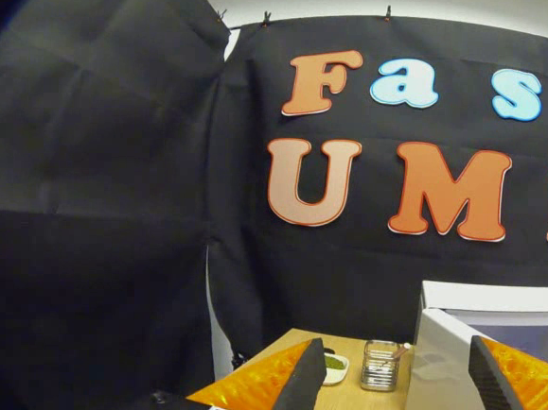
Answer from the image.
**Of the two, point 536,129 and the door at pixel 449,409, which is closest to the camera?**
the door at pixel 449,409

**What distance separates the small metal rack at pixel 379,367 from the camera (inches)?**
20.1 in

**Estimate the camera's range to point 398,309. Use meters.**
0.796 m

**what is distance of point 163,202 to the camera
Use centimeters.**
86.1 cm

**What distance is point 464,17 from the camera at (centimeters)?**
84.7 cm

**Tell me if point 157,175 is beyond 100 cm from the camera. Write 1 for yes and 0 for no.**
0

